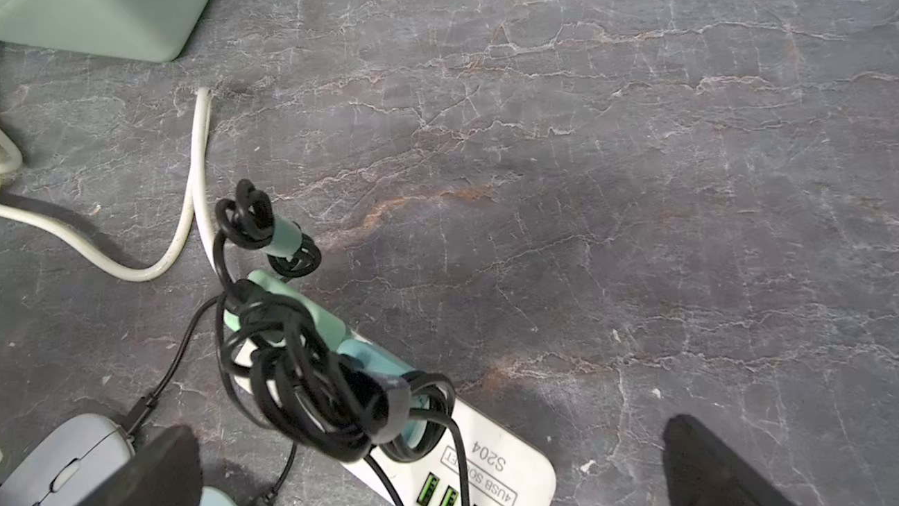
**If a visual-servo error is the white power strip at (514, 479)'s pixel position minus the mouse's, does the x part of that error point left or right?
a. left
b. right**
b

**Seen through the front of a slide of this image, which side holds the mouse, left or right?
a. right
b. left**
b

